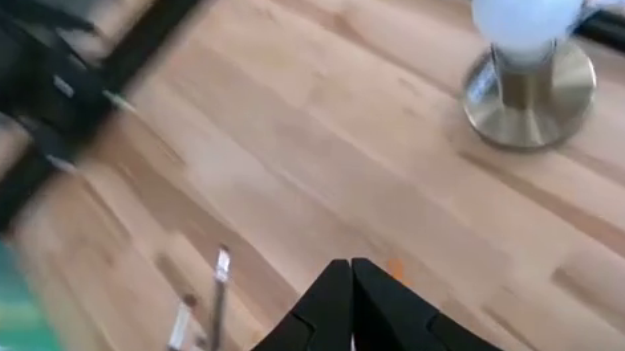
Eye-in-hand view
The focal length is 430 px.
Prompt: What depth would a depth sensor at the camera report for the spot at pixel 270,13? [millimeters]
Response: Roughly 521 millimeters.

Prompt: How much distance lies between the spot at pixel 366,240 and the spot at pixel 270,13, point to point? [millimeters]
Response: Around 308 millimeters, point to point.

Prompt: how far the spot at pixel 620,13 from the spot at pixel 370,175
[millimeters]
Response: They're about 233 millimeters apart.

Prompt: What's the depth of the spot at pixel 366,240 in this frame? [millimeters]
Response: I'd estimate 366 millimeters.

